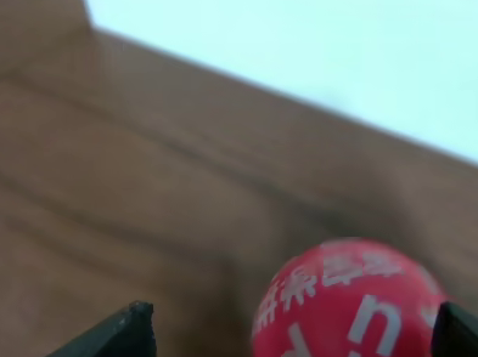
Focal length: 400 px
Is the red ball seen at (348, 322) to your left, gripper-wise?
no
